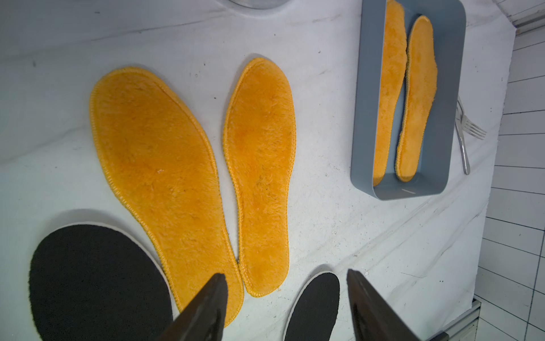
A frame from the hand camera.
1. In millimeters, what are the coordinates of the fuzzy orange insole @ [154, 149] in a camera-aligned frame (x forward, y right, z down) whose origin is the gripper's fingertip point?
[62, -104, -67]
